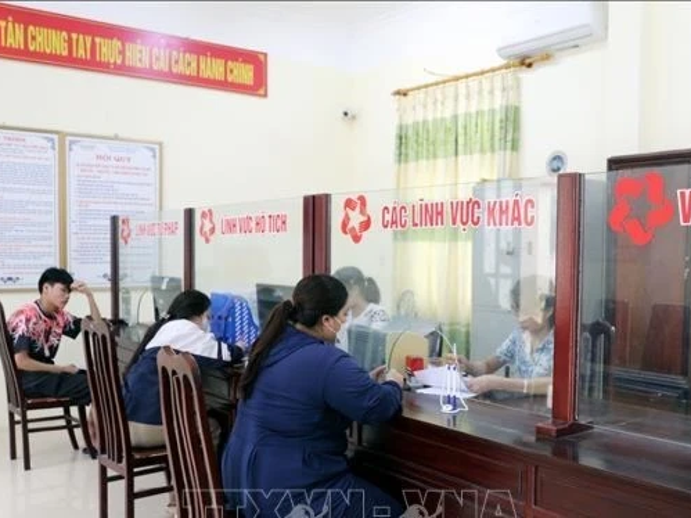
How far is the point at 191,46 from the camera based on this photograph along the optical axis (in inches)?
195

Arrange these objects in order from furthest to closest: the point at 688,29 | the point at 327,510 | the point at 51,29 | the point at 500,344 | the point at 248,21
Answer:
the point at 248,21
the point at 51,29
the point at 688,29
the point at 500,344
the point at 327,510

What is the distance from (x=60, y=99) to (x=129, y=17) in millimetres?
736

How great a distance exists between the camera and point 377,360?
2.50 m

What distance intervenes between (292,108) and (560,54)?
2114 mm

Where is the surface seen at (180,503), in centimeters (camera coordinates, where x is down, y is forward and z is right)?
(72, 209, -49)

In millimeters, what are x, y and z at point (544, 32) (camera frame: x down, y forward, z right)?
(-1306, 4051, 1151)

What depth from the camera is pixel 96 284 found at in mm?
4669

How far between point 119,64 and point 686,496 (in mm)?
4300

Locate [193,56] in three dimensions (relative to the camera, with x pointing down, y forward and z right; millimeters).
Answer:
(-1424, 4952, -1068)

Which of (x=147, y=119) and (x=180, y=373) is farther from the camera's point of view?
(x=147, y=119)

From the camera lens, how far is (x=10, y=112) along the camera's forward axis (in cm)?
432

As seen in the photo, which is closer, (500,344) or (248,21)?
(500,344)

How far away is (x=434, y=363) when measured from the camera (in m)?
2.32

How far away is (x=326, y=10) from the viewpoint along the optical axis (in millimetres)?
5342

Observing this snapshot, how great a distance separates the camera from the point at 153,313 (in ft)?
12.9

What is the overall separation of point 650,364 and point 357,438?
1.16 metres

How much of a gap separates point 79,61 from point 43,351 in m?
1.91

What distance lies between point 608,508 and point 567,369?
401 millimetres

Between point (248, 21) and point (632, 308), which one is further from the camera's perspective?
point (248, 21)

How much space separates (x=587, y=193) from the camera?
1.81 metres

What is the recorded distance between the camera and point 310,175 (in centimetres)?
560

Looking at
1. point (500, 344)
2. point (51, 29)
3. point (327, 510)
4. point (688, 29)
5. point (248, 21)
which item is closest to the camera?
point (327, 510)
